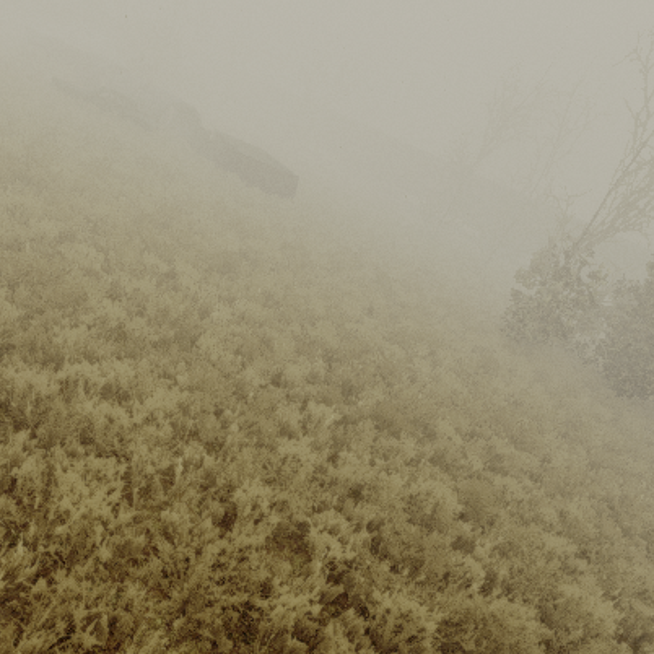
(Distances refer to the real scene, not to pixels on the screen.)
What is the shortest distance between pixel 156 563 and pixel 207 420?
8.44ft

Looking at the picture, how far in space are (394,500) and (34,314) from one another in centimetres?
506

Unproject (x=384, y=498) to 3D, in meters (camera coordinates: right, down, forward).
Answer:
(0.66, 2.02, 6.08)

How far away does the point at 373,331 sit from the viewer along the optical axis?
39.6 ft

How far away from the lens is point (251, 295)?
35.0 ft

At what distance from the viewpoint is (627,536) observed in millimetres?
8890

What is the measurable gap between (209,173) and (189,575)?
20.6 meters

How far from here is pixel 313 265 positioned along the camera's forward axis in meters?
15.0

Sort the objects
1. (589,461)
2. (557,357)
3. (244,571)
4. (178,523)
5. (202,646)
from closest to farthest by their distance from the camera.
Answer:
(202,646)
(244,571)
(178,523)
(589,461)
(557,357)

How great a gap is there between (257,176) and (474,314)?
36.7 feet

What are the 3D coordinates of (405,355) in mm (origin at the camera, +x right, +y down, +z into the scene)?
(1791, 674, 12109)

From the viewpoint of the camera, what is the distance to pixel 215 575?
4.05m

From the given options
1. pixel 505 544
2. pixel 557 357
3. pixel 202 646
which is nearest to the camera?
pixel 202 646

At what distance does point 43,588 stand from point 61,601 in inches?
9.5

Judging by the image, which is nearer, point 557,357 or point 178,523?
point 178,523

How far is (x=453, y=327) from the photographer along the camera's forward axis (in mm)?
15862

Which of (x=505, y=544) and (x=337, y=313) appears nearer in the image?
(x=505, y=544)

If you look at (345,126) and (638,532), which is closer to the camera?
(638,532)

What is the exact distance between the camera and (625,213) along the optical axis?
15984 mm

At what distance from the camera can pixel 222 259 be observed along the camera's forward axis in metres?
11.3

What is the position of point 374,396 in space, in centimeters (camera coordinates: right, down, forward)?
(79, 117, 874)
